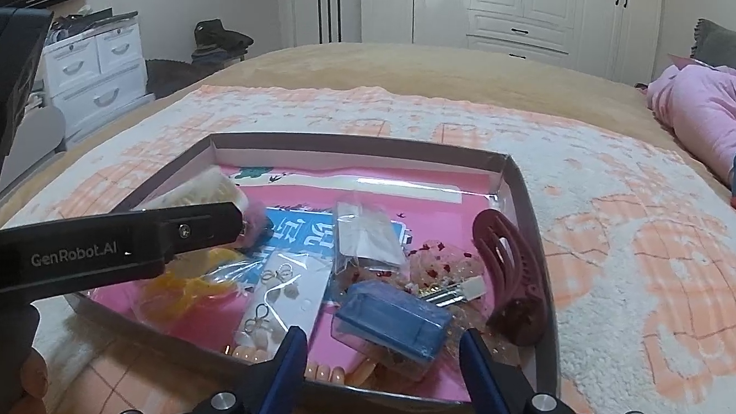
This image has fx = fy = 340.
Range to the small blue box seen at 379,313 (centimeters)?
Around 13 centimeters.

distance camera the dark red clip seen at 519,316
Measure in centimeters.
Maybe 15 centimeters.

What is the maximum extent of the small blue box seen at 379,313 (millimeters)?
Roughly 44 millimeters at its longest.

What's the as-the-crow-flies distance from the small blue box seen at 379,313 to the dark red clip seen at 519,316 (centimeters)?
My estimate is 7 centimeters.

